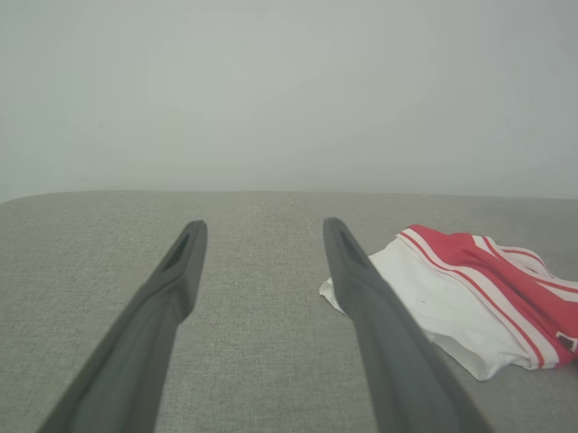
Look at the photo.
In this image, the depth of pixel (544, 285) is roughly 23.7 centimeters.
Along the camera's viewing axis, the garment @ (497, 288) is 24.7 centimeters out.
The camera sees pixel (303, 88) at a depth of 53.2 centimeters.
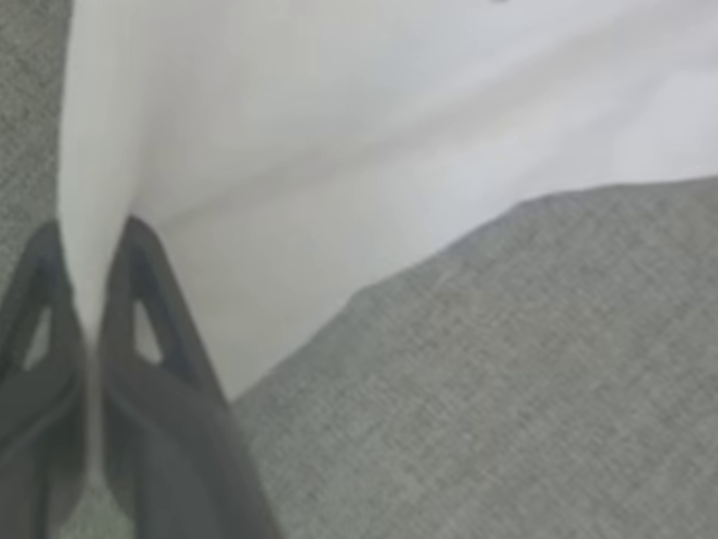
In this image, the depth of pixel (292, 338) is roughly 15.6 centimeters.
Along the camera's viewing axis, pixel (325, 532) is 16.2 centimeters out.
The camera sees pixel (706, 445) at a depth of 18.2 centimeters.
